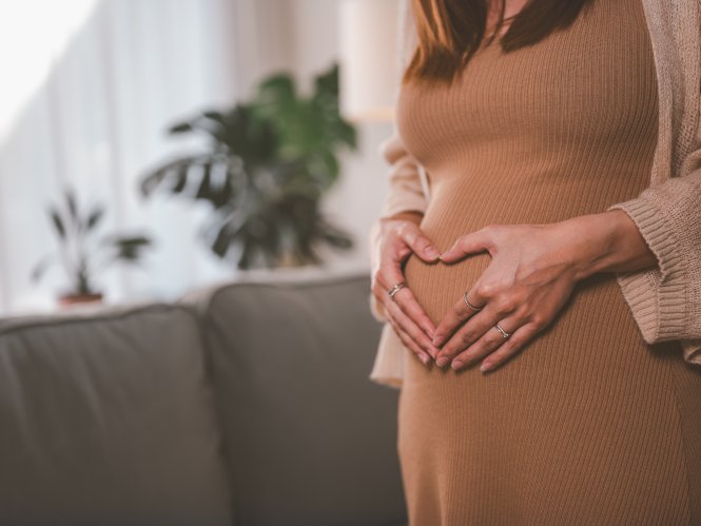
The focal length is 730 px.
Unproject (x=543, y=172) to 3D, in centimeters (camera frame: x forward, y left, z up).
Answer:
(80, -21, 10)

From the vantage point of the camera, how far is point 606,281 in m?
0.76

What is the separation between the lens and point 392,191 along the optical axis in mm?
1075

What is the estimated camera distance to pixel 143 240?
253 cm

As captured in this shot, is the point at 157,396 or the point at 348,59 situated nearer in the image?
the point at 157,396

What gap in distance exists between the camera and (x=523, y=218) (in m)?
0.79

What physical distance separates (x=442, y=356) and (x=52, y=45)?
2.81m

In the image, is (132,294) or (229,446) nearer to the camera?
(229,446)

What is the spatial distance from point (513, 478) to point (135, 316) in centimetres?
76

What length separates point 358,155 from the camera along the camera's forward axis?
349 centimetres

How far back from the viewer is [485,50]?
0.88m

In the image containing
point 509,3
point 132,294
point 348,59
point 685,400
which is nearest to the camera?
point 685,400

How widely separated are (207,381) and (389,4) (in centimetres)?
146

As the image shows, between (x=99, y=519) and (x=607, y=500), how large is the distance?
73cm

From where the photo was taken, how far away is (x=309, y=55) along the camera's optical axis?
3.78 metres

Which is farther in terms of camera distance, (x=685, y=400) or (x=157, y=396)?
(x=157, y=396)

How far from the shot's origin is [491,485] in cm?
76

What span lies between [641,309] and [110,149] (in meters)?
2.86

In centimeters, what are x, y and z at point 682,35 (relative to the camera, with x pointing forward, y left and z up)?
(79, -35, 24)

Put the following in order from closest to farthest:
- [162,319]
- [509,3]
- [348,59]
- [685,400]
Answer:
[685,400], [509,3], [162,319], [348,59]

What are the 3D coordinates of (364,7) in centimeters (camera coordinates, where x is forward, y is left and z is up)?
(230, -4, 80)

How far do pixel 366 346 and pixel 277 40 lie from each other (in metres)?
2.77

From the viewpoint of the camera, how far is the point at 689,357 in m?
0.76
